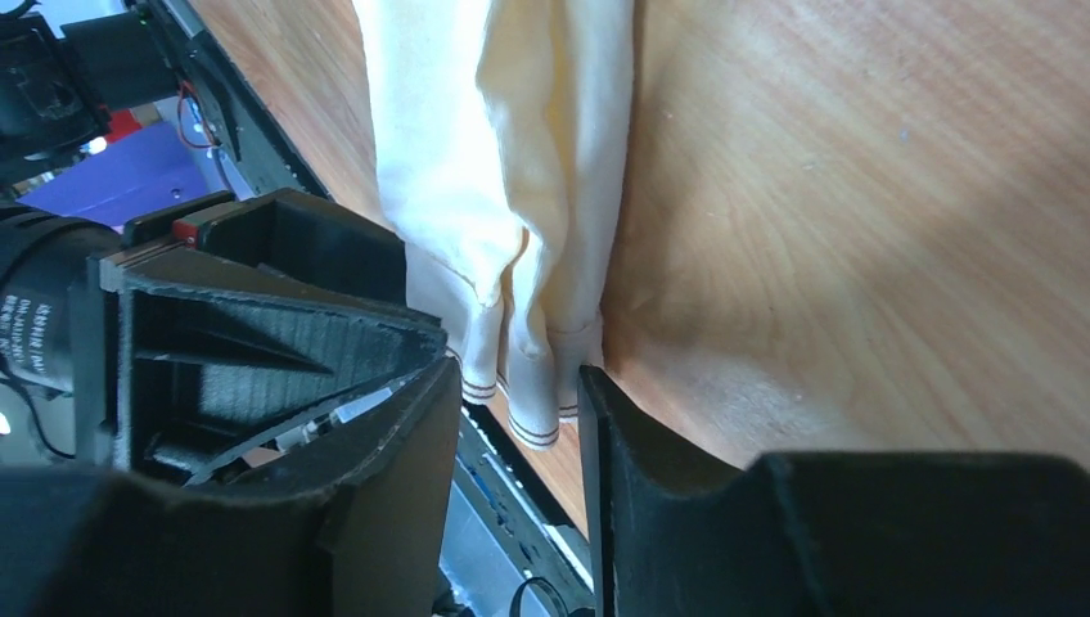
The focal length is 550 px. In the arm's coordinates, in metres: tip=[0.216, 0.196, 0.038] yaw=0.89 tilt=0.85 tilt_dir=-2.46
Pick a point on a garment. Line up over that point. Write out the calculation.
Garment: at (498, 73)
Going straight down, the gripper lands at: (517, 372)
Error right in the picture ≈ -0.003 m
Error up in the picture ≈ 0.077 m
Picture right, in the arm's axes = (cos(yaw), sin(yaw)) = (cos(0.89), sin(0.89)) = (0.629, 0.777)
Picture up, in the arm's axes = (-sin(yaw), cos(yaw)) = (-0.777, 0.629)
Move = error right × picture right + error up × picture up = -0.003 × (0.629, 0.777) + 0.077 × (-0.777, 0.629) = (-0.062, 0.046) m
New position = tip + move = (0.216, 0.196) + (-0.062, 0.046) = (0.154, 0.242) m
Length of the move = √((-0.062)² + 0.046²) = 0.077 m
Lined up already (within 0.02 m)? 0.077 ≥ 0.02, so no
